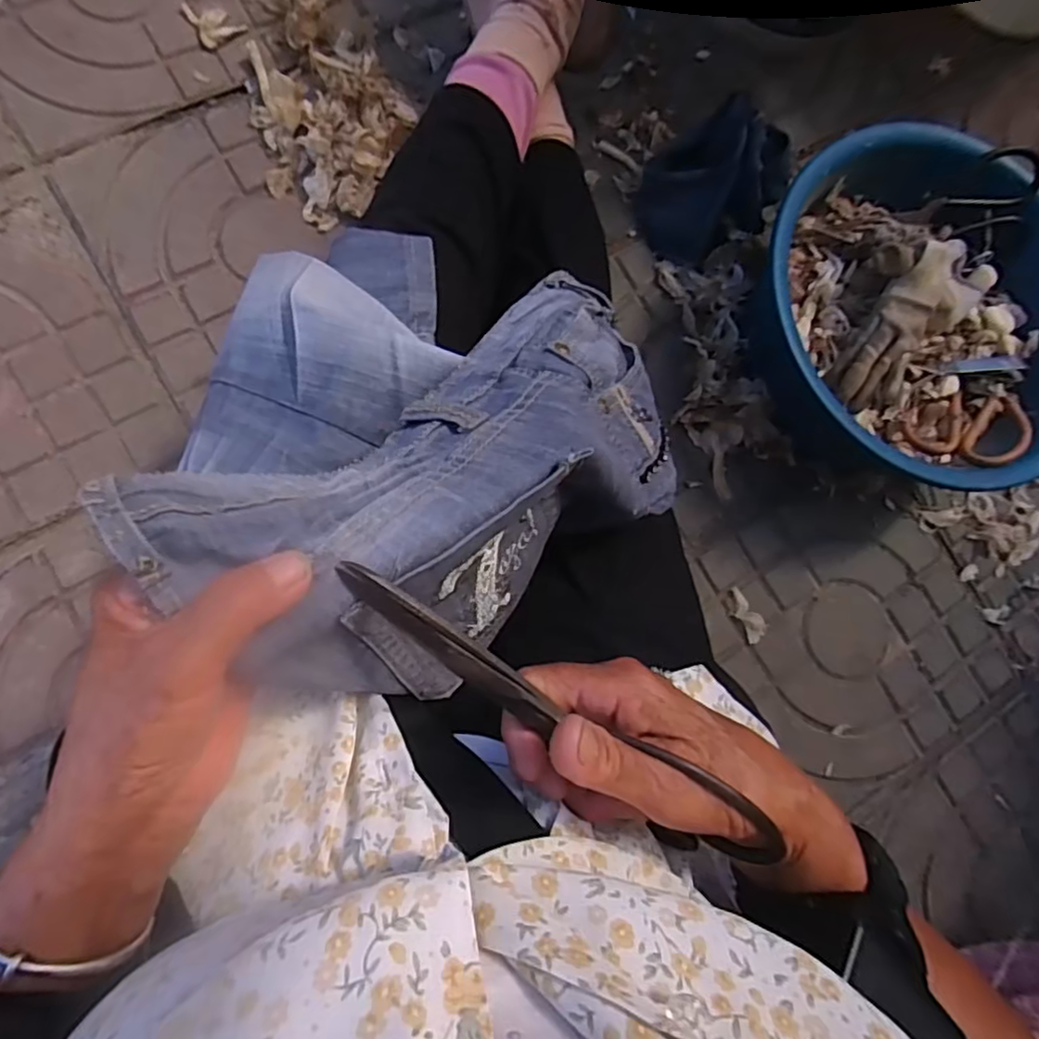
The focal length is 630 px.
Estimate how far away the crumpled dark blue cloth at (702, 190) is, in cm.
63.6
